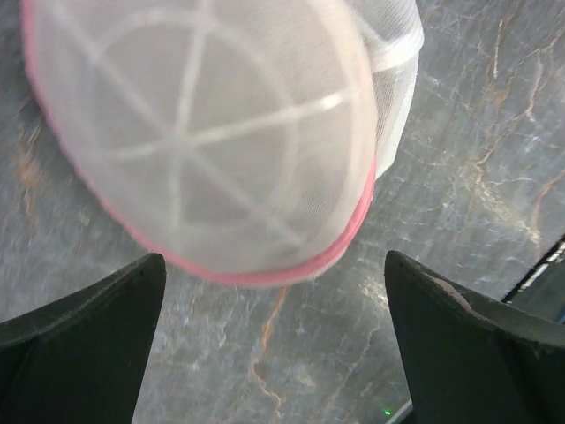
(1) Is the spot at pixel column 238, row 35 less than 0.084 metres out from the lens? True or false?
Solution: False.
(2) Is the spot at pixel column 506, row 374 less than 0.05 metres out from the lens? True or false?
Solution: False.
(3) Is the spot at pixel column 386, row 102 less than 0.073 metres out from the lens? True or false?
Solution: False.
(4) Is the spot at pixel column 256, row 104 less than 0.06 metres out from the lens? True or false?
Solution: False.
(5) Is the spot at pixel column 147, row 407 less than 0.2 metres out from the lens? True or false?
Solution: False.
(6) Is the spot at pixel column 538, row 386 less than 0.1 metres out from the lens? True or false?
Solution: True.
